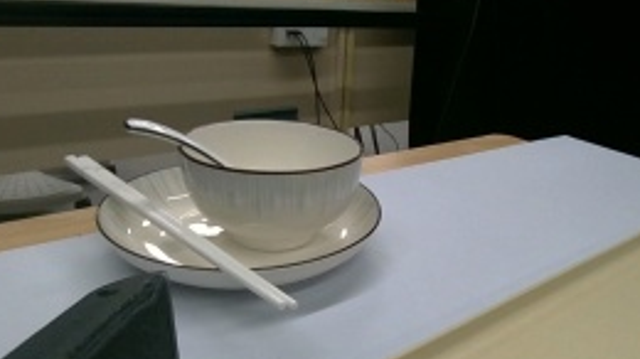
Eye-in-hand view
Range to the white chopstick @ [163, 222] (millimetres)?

306 millimetres

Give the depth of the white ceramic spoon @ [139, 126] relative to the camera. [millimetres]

299 millimetres

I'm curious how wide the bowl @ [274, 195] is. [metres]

0.100 metres

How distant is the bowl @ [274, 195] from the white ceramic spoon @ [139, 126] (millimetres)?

86 millimetres

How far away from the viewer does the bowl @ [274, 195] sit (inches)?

11.7 inches

